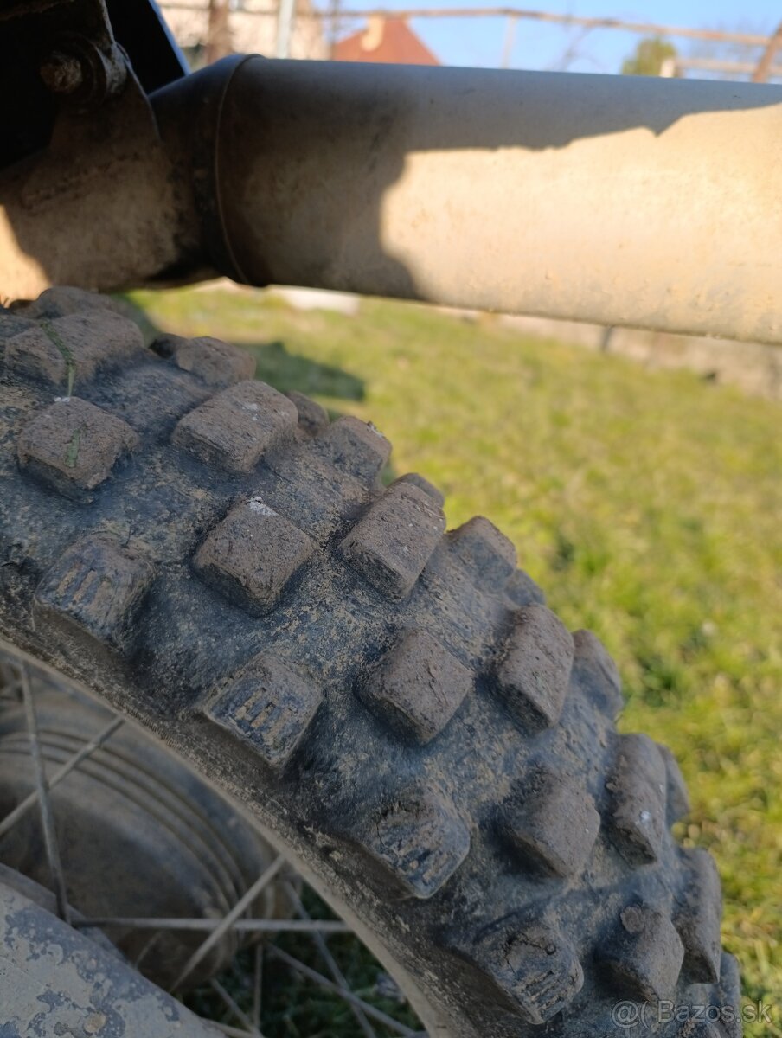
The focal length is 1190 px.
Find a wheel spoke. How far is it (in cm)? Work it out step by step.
Location: (45, 800)
Edges: (24, 663), (66, 920)
Apparent span = sqrt((66 - 24)**2 + (920 - 663)**2) = 260 px
Real span ~ 7.5 cm
Distance from the camera = focal length * real span / apparent span = 1190 * 7.5 / 260 = 34.3 cm
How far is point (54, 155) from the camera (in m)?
0.366
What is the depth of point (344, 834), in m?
0.275
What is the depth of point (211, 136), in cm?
37.1
